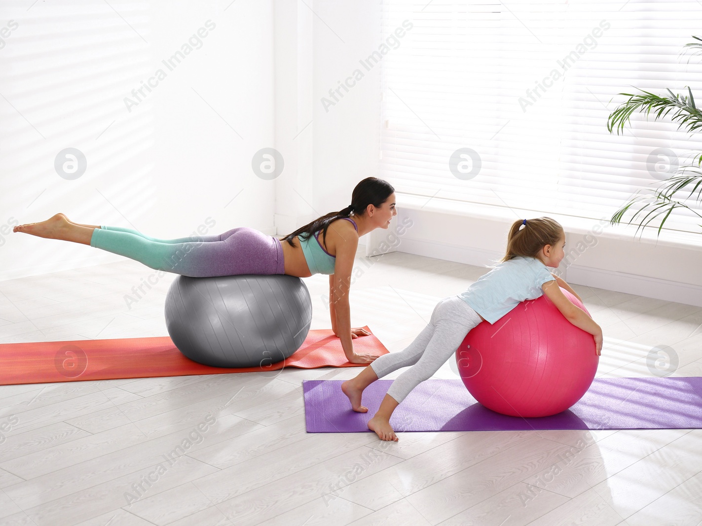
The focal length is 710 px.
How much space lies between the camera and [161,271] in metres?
4.98

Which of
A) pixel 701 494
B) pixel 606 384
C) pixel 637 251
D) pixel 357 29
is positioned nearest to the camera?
pixel 701 494

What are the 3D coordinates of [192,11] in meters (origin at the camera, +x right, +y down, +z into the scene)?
(-1.19, -1.88, 5.34)

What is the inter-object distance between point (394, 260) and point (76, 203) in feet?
7.49

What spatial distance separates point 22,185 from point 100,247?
192 centimetres

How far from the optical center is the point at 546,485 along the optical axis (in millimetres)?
2114

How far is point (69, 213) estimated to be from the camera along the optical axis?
15.7ft

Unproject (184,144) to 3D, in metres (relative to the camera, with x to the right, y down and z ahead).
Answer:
(-1.25, -0.89, 5.40)

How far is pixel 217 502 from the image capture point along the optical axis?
2011mm

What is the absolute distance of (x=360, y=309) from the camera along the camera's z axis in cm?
407

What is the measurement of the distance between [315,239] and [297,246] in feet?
0.27

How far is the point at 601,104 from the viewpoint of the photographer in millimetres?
4399

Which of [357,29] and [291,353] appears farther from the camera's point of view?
[357,29]

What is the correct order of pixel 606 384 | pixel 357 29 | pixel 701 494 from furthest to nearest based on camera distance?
pixel 357 29 > pixel 606 384 > pixel 701 494

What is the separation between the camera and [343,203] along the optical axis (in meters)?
5.57

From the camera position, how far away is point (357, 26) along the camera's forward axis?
5344 mm

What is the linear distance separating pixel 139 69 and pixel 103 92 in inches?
13.1

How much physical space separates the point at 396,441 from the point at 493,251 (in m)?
2.96

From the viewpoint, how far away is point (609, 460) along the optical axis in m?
2.27

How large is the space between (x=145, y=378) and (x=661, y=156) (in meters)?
3.15

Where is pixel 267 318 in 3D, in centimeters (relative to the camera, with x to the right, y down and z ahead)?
(-35, 23, 298)

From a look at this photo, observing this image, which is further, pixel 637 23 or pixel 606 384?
pixel 637 23

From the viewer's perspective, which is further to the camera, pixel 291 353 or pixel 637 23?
pixel 637 23
